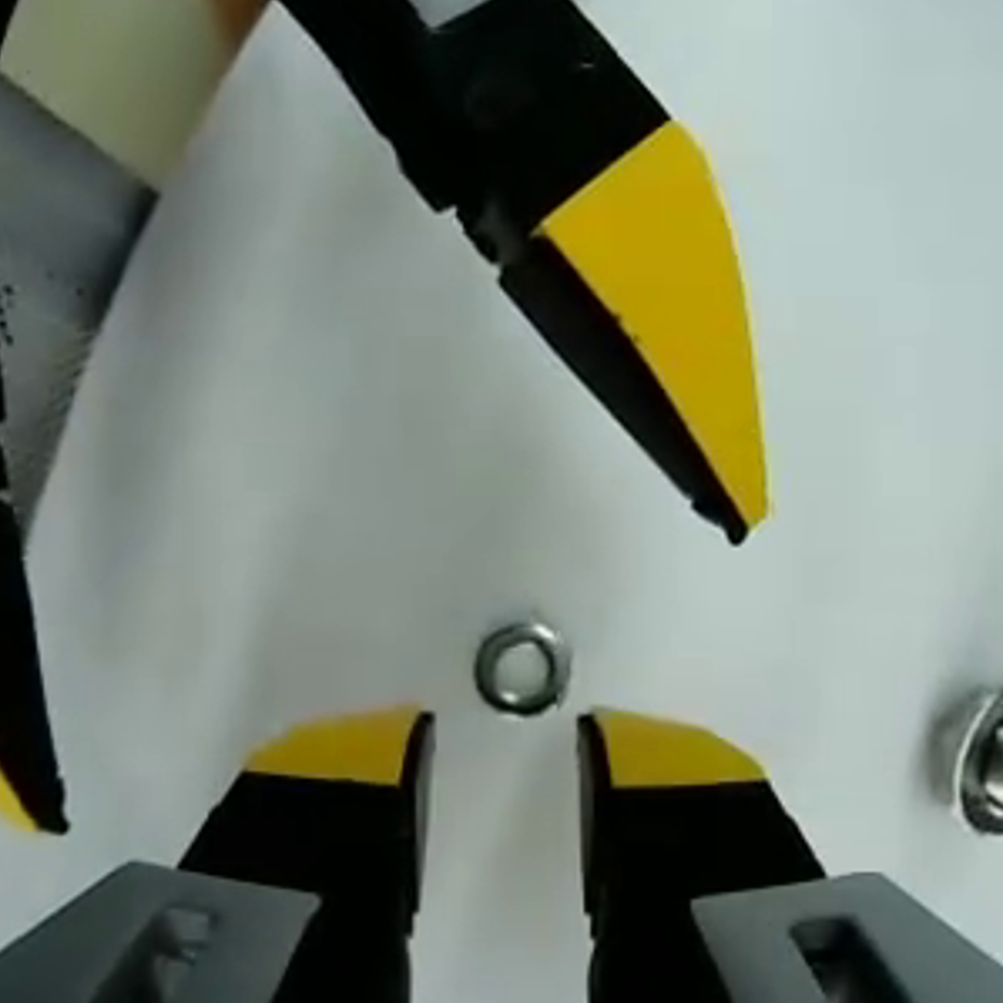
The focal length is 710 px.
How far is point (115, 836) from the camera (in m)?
0.126
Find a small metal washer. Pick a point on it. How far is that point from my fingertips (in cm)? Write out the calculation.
Where the fingertips would meet: at (497, 729), depth ~ 12.5 cm
Small metal washer: at (521, 639), depth ~ 13.7 cm
Forward = object depth - fingertip depth = 13.7 - 12.5 = 1.2 cm
Right of the fingertips ~ 0.5 cm
Down from the fingertips ~ -1.5 cm
Distance = sqrt(forward**2 + right**2 + down**2) = sqrt(1.2**2 + 0.5**2 + (-1.5)**2) = 2.0 cm
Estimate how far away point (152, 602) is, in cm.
14.2
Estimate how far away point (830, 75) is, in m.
0.178
